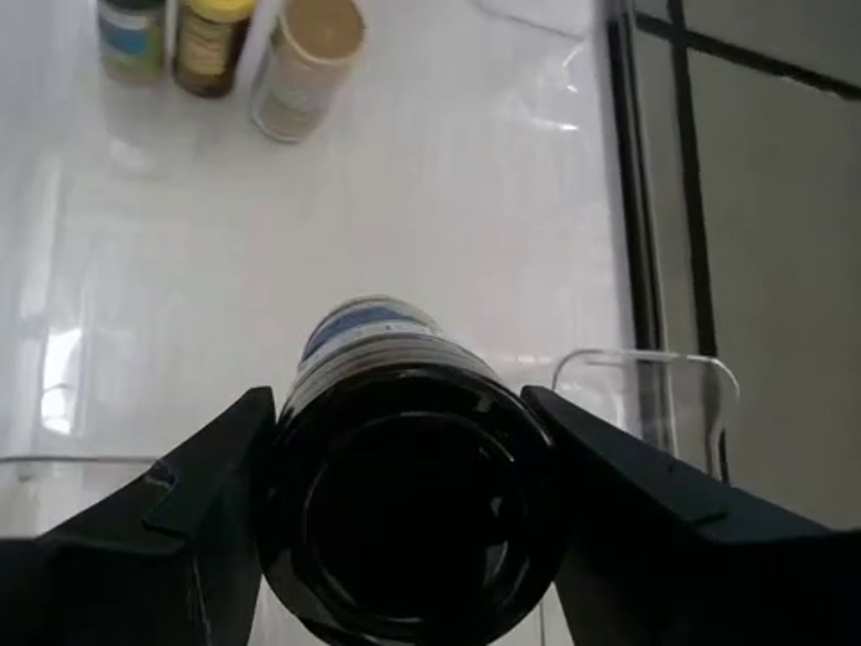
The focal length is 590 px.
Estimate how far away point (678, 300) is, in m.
1.576
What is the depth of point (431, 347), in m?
0.089
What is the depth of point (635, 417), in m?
0.529
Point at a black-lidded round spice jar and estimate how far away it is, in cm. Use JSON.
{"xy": [400, 471], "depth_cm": 7.6}
